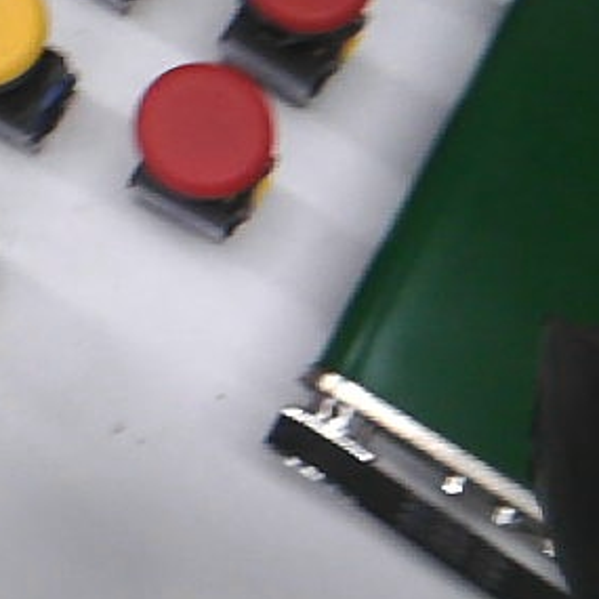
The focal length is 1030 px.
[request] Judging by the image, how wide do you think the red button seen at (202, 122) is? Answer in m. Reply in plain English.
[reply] 0.036 m
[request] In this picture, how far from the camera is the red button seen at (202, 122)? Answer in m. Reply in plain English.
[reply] The red button seen at (202, 122) sits about 0.273 m away.
